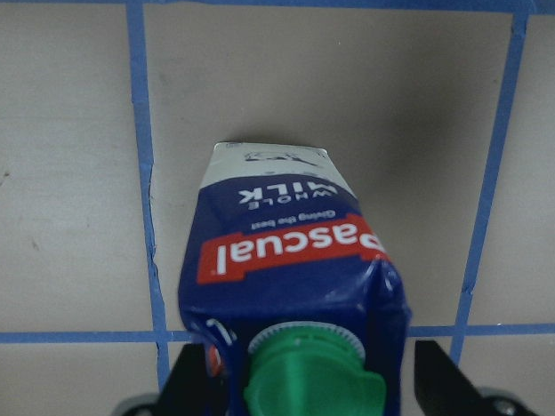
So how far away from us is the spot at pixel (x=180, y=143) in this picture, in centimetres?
The depth is 27.1 cm.
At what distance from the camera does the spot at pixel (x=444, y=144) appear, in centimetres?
It's 28.0 cm away.
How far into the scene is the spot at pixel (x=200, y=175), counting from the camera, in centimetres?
27.9 cm from the camera.
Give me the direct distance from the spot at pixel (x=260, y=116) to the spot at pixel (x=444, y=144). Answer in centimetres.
Roughly 12.6 cm.
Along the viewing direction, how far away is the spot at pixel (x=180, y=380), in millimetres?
Close to 123 mm.
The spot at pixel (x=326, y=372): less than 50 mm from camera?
No
